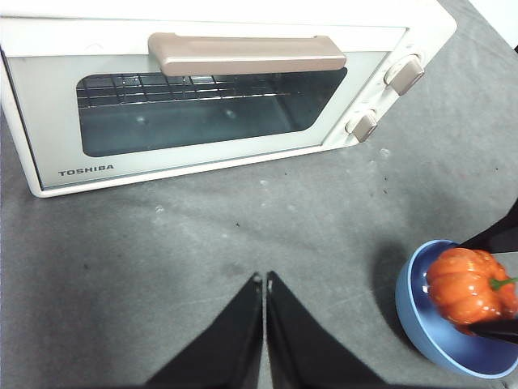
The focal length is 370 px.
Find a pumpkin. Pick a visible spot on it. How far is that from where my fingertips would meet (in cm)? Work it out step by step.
Where the fingertips would meet: at (268, 283), depth ~ 12.3 cm
Pumpkin: at (465, 286), depth ~ 33.2 cm
Forward = object depth - fingertip depth = 33.2 - 12.3 = 20.9 cm
Right of the fingertips ~ 17.9 cm
Down from the fingertips ~ 5.2 cm
Straight-line distance = sqrt(forward**2 + right**2 + down**2) = sqrt(20.9**2 + 17.9**2 + 5.2**2) = 28.0 cm
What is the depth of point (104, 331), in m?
0.29
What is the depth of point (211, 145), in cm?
36.3
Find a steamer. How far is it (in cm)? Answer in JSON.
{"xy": [202, 97], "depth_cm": 41.6}
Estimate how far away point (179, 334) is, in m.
0.31
